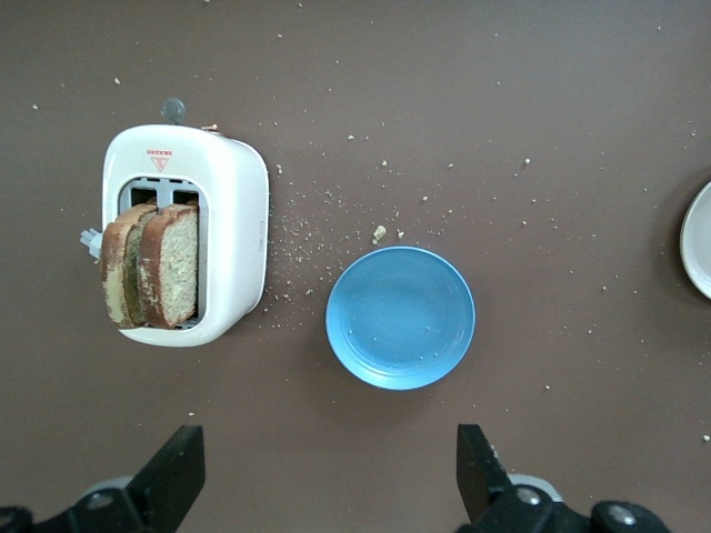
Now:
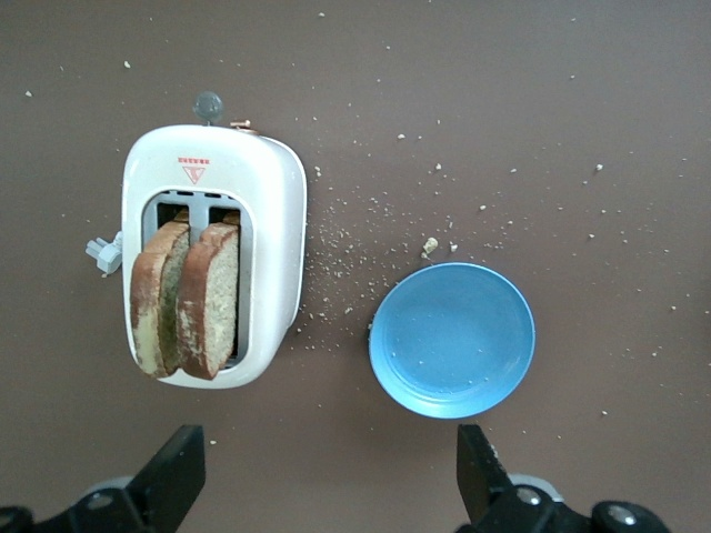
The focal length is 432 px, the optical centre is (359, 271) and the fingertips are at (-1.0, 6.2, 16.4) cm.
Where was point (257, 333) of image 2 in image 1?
[213, 297]
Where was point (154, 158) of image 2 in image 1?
[128, 151]
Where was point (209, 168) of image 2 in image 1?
[172, 158]
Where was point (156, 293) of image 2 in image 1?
[121, 253]
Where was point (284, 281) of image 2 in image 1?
[241, 256]
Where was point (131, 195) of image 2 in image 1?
[110, 182]
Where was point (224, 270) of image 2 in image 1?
[181, 239]
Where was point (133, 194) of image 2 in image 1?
[111, 181]
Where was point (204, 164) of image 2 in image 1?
[168, 155]
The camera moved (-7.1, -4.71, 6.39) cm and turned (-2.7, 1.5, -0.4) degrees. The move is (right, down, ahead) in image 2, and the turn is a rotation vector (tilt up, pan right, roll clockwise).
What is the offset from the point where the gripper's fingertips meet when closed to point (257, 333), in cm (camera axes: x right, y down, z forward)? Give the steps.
Match in image 1: (213, 297)
Lens distortion: small
Without the rotation = (213, 297) rotated by (2.7, -1.5, 0.4) degrees = (200, 276)
Disparity in x = 200 - 257 = -57 px
Pixels from centre = 200 - 359 = -159 px
Depth = (focal length * move right - pixels from centre * move ahead) / disparity = (432 * (-7.1) - (-159) * 6.39) / (-57) = (-3067.2 - (-1016.01)) / (-57) = -2051.19 / (-57) = 36.0 cm
Right of the camera = (x - centre x) * depth / focal length = (257 - 359) * 36.0 / 432 = -8.5 cm
Down from the camera = (y - centre y) * depth / focal length = (333 - 271) * 36.0 / 432 = 5.2 cm
From the fingertips = (right, down, depth) - fingertips = (-8.5, 5.2, 36.0) - (-1.0, 6.2, 16.4) = (-7.5, -1.0, 19.6) cm
Would the fingertips close on that exact spot? no
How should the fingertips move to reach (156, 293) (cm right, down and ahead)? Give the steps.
Match in image 1: (121, 253)
Lens distortion: small
Without the rotation = (121, 253) rotated by (2.7, -1.5, 0.4) degrees = (105, 230)
Disparity in y = 230 - 293 = -63 px
Pixels from centre = 230 - 271 = -41 px
Depth = (focal length * move down - pixels from centre * move ahead) / disparity = (432 * (-4.71) - (-41) * 6.39) / (-63) = (-2034.72 - (-261.99)) / (-63) = -1772.73 / (-63) = 28.1 cm
Right of the camera = (x - centre x) * depth / focal length = (156 - 359) * 28.1 / 432 = -13.2 cm
Down from the camera = (y - centre y) * depth / focal length = (293 - 271) * 28.1 / 432 = 1.4 cm
From the fingertips = (right, down, depth) - fingertips = (-13.2, 1.4, 28.1) - (-1.0, 6.2, 16.4) = (-12.2, -4.8, 11.7) cm
Would the fingertips close on that exact spot? no
